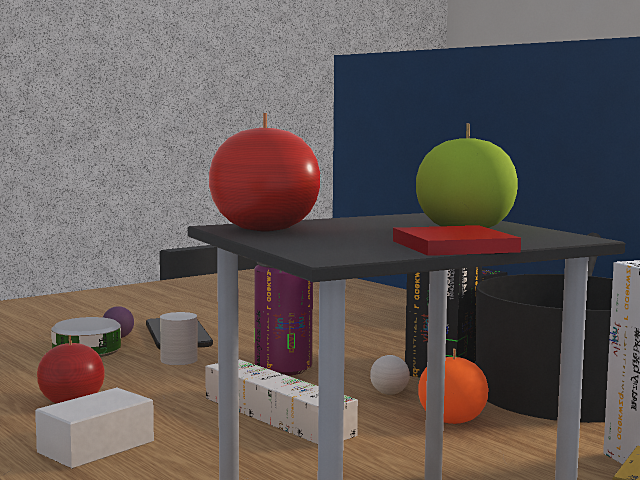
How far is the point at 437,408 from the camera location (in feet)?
2.472

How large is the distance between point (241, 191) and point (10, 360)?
0.639 metres

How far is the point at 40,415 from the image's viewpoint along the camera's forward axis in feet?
2.650

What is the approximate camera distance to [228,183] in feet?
1.974

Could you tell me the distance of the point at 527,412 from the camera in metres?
0.930

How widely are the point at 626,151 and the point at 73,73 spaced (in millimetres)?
3205

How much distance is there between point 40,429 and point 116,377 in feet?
0.790

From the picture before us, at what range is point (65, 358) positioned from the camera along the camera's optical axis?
92.7 centimetres

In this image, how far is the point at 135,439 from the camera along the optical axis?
83.2 centimetres

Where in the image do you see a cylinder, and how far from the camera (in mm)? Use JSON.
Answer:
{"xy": [178, 338], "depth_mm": 1098}

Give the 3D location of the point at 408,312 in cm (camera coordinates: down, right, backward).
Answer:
(8.4, 10.2, -105.6)

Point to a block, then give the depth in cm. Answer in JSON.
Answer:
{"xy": [94, 427], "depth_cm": 79.6}

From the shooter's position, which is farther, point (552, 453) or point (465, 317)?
point (465, 317)

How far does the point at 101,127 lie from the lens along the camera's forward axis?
417.9 centimetres

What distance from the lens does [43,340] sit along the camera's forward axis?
1214mm

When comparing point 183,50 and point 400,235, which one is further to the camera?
point 183,50

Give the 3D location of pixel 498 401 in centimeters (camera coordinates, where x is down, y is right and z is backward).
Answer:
(16.9, 18.7, -95.7)

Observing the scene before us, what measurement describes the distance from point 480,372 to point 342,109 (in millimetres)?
1028

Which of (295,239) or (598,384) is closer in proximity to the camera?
(295,239)
